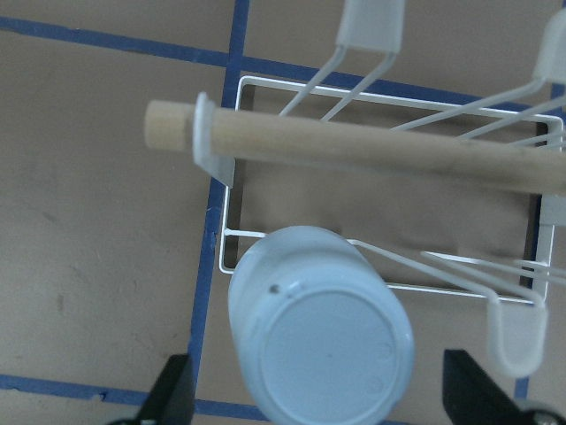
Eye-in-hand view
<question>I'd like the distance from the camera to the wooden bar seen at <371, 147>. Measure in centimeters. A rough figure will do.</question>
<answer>11</answer>
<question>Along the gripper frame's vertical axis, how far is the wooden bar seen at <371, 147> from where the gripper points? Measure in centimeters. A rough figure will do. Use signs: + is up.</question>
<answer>8</answer>
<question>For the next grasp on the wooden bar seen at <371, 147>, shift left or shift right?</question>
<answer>right</answer>
